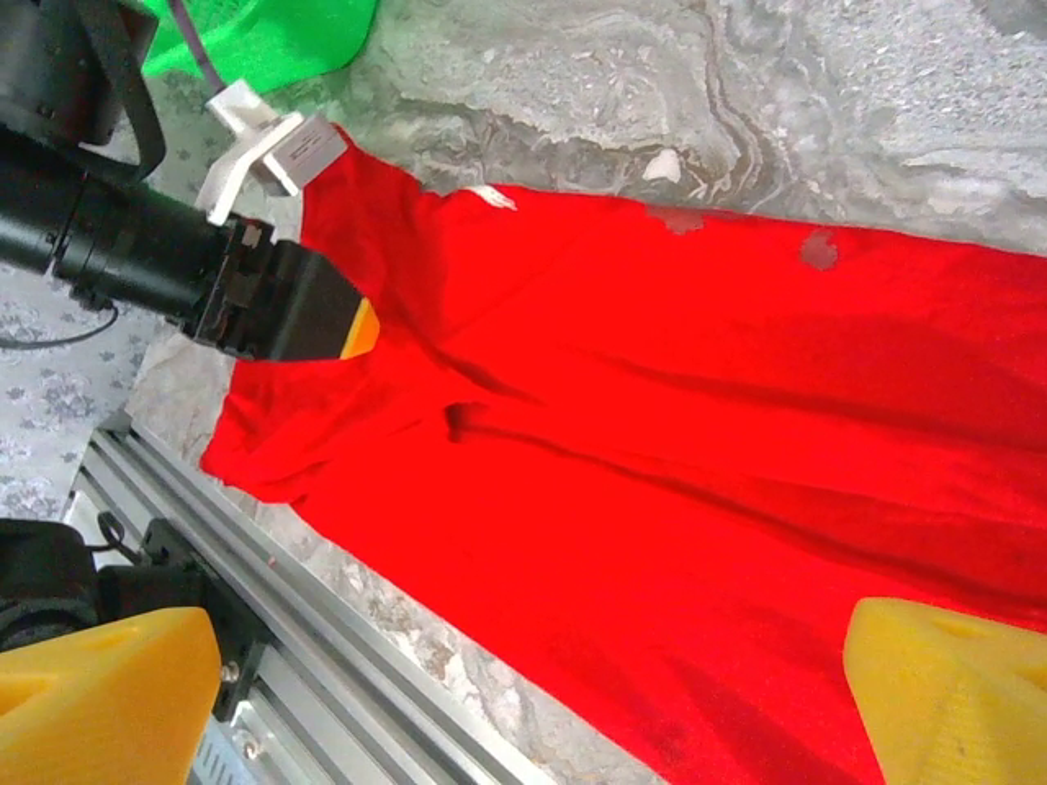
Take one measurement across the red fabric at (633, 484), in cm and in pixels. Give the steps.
Real size: about 23.1 cm
Endpoints: (596, 724), (677, 211)
Size in the image = sqrt((677 - 596)^2 + (724 - 211)^2) = 519 px
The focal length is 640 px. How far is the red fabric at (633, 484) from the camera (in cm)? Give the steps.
Depth = focal length * real size / size in the image = 640 * 23.1 / 519 = 28.5 cm
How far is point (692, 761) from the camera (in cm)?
24.5
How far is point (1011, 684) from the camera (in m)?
0.066
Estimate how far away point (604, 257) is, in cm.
32.4
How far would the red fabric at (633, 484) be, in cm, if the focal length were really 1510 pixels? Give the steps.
Depth = focal length * real size / size in the image = 1510 * 23.1 / 519 = 67.2 cm
